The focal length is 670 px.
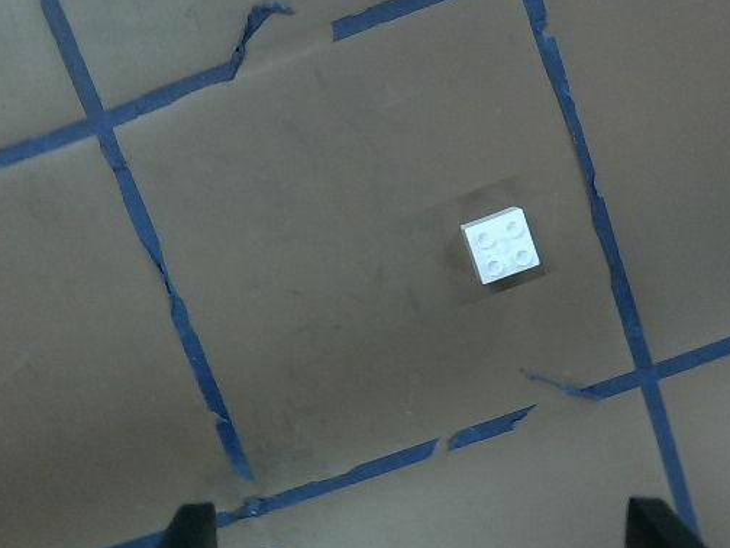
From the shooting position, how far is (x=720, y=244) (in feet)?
1.216

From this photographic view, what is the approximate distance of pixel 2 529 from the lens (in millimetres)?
400

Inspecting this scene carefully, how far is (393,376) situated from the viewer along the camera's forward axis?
1.259ft

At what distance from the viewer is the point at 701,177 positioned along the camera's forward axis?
0.365m

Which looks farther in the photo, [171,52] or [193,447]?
[193,447]

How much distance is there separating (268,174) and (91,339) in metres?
0.138

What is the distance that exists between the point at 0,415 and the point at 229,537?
0.492 ft

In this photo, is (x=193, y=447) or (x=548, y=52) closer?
(x=548, y=52)

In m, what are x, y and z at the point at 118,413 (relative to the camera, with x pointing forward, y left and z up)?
(0.388, 0.142, -0.080)

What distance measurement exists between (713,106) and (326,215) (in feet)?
0.707

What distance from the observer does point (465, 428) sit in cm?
38.8

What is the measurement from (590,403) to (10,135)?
354 millimetres

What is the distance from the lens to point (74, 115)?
0.363m

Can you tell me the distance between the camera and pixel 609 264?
1.224 ft

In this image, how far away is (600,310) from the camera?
37.7cm

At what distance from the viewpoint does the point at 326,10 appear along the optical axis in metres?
0.353

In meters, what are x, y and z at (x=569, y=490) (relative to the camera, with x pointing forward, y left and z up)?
(0.394, -0.120, -0.127)

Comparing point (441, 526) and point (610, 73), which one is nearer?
point (610, 73)

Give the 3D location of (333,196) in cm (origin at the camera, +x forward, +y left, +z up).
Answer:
(36.8, 1.7, 4.2)

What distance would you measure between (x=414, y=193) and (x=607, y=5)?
0.459 ft

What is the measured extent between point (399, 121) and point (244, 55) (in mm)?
89
